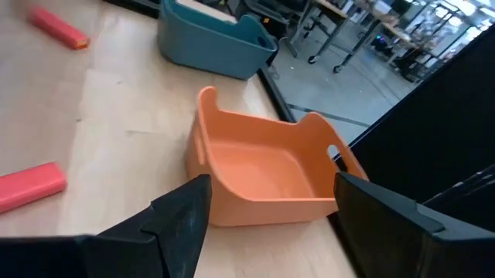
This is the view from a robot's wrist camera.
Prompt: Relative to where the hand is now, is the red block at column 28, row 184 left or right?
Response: left

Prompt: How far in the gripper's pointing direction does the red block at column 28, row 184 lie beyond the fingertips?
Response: around 6.8 centimeters

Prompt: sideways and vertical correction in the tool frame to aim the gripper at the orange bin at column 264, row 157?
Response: 1.0 centimeters right; 9.4 centimeters down

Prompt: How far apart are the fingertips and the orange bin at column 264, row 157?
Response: around 25.0 centimeters

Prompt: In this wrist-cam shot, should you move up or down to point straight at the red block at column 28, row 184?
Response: down

